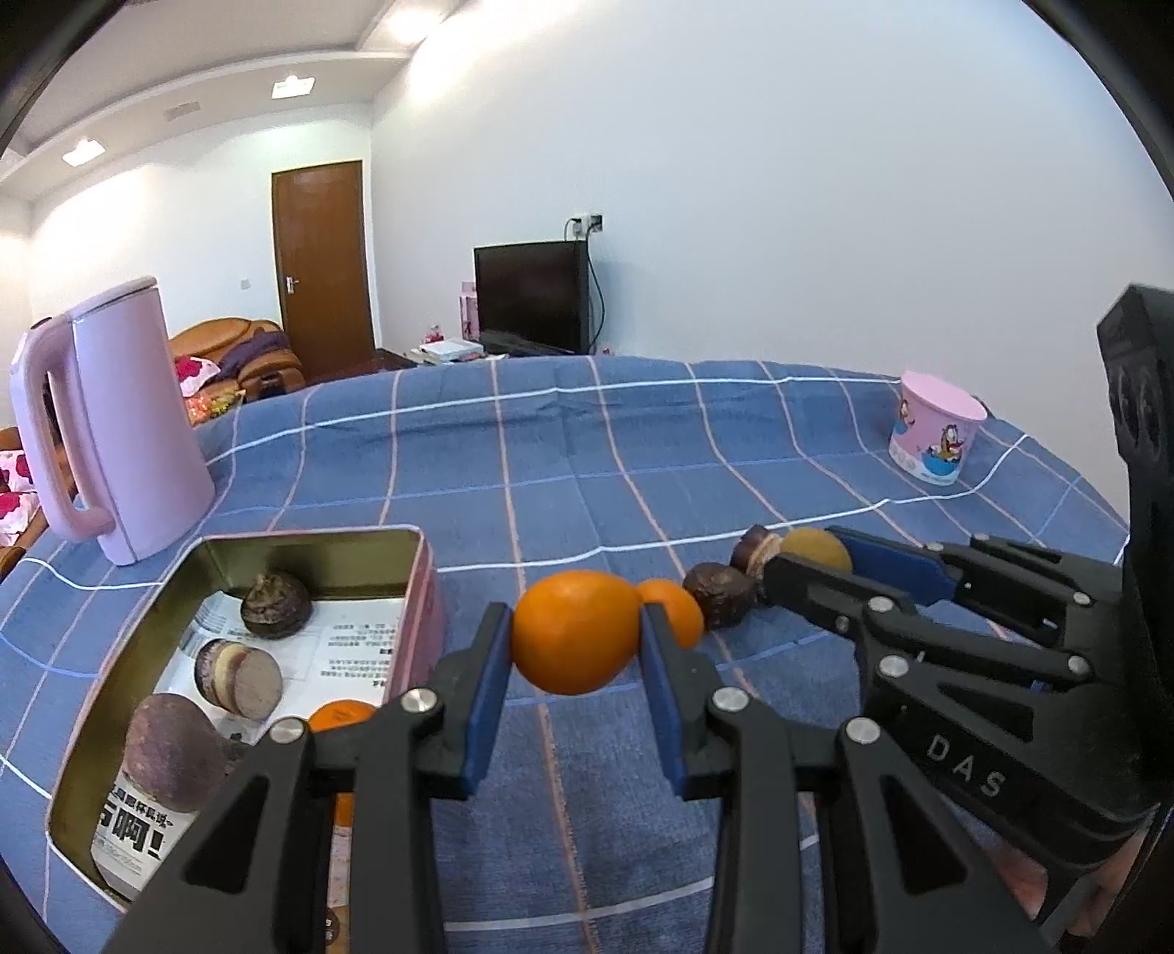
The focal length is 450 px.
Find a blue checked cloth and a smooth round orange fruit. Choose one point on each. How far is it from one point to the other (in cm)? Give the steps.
Blue checked cloth: at (532, 468), depth ≈ 34.0 cm
Smooth round orange fruit: at (577, 624), depth ≈ 10.6 cm
Offset in the image plane ≈ 6.4 cm
Depth offset = 34.0 − 10.6 = 23.4 cm
Straight-line distance = √(offset in the image plane² + depth offset²) = √(6.4² + 23.4²) = 24.3 cm
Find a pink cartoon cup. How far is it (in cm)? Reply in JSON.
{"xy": [939, 419], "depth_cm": 30.3}
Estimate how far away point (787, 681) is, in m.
0.18
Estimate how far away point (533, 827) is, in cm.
12.5
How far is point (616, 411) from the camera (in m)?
0.37
